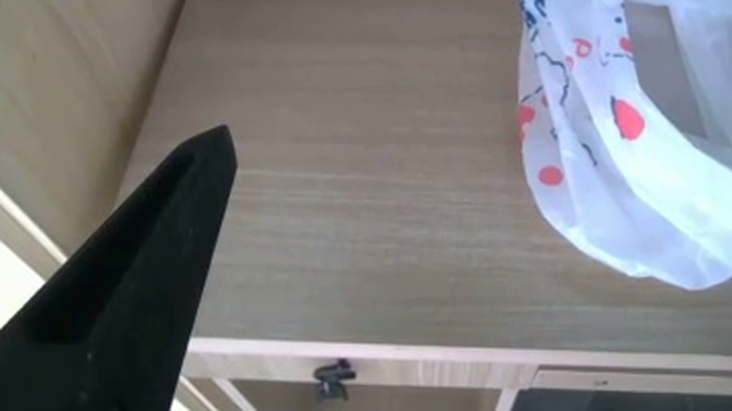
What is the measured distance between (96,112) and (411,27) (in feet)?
0.834

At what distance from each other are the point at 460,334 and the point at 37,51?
12.29 inches

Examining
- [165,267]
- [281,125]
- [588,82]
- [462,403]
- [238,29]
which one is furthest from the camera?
[462,403]

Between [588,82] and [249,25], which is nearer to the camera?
[588,82]

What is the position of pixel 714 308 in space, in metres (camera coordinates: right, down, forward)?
(0.224, 0.067, 0.423)

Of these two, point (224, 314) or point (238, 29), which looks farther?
point (238, 29)

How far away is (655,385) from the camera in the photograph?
52.0cm

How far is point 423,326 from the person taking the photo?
43.0 centimetres

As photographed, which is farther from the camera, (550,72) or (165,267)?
(550,72)

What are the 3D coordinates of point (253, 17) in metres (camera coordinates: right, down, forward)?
(-0.096, -0.161, 0.584)

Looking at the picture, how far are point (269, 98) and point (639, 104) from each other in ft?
0.928

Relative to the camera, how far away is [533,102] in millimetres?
473

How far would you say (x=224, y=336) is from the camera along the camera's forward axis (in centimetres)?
43.8

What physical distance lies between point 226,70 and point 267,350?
0.236 meters

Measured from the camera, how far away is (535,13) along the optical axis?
0.470m

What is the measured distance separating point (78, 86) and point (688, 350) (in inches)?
17.08

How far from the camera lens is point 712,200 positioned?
375mm

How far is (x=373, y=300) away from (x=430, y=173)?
10.5 cm

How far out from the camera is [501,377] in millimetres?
519

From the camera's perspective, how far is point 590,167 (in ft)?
1.383

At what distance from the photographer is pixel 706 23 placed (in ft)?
1.685

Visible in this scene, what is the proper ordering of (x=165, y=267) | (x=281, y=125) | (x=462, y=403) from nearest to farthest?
1. (x=165, y=267)
2. (x=281, y=125)
3. (x=462, y=403)

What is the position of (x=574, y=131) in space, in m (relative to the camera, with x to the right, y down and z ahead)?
(0.134, -0.048, 0.427)
